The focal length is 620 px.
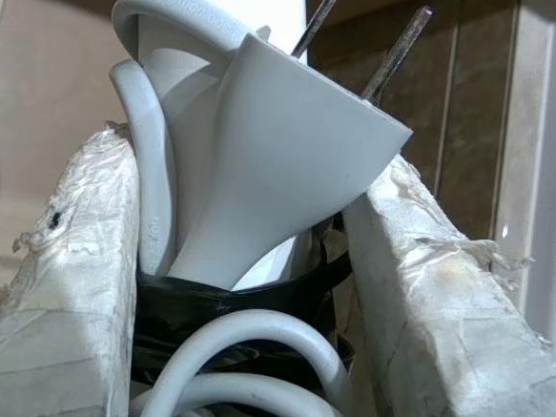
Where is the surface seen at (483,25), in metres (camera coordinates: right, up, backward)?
(0.179, 0.164, -0.567)

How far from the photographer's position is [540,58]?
0.55m

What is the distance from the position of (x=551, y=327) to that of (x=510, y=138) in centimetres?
15.3

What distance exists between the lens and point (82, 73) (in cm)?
62.0

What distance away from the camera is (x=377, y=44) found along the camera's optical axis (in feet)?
2.18

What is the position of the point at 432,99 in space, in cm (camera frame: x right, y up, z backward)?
(14.1, 10.3, -59.5)

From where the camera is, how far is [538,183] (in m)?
0.54

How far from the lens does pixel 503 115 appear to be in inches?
21.03

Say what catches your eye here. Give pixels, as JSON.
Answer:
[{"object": "plug", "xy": [278, 160]}]

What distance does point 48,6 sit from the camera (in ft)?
1.96

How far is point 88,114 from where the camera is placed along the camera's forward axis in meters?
0.62

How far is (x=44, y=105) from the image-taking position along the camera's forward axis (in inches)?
23.43
